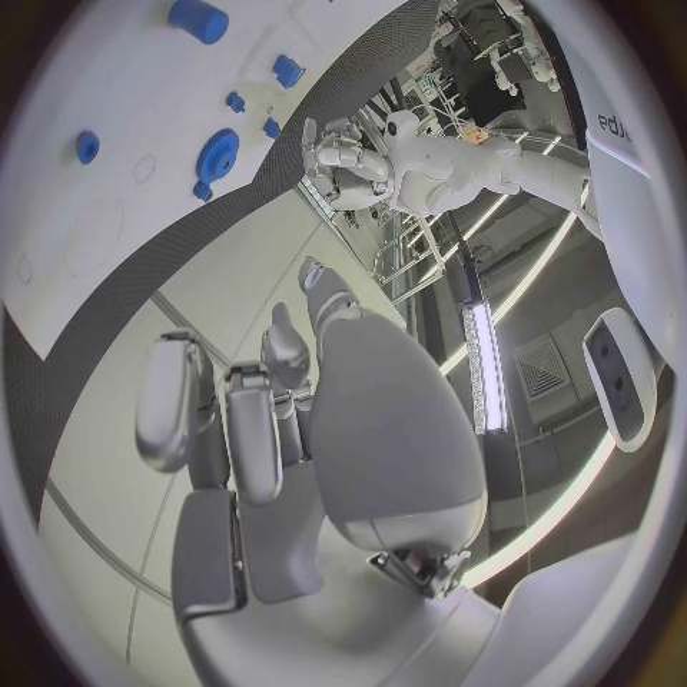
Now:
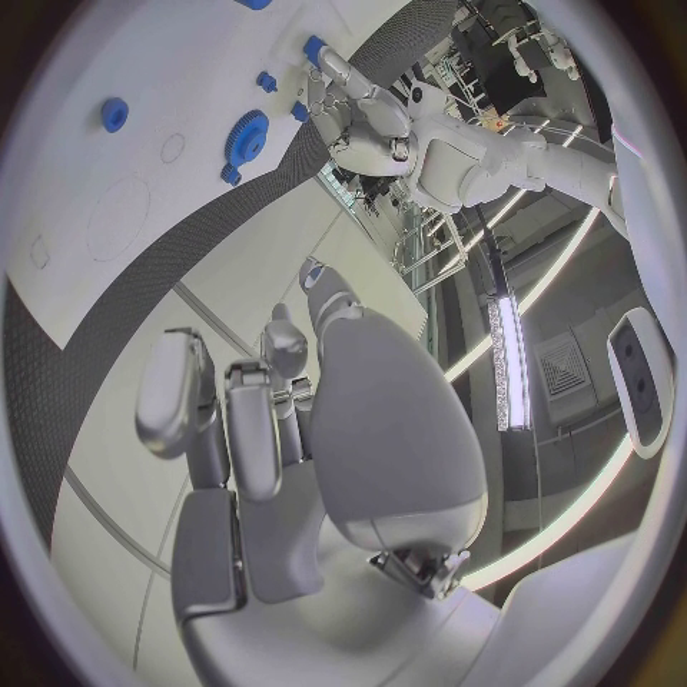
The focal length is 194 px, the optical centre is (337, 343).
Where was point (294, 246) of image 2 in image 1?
[272, 258]
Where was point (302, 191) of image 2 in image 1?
[281, 202]
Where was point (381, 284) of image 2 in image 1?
[359, 294]
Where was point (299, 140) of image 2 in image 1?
[274, 155]
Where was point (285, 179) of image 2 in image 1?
[261, 192]
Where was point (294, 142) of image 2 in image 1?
[267, 157]
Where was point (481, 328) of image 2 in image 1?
[460, 334]
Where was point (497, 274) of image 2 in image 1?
[471, 282]
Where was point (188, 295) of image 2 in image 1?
[165, 305]
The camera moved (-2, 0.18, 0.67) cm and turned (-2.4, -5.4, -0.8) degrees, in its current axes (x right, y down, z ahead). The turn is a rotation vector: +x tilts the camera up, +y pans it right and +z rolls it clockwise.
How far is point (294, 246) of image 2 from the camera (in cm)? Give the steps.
Match in image 1: (272, 258)
Lens distortion: too large to triangulate
Depth ≈ 113.3 cm
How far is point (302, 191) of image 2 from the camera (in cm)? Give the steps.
Match in image 1: (281, 202)
Lens distortion: too large to triangulate
Depth ≈ 111.5 cm
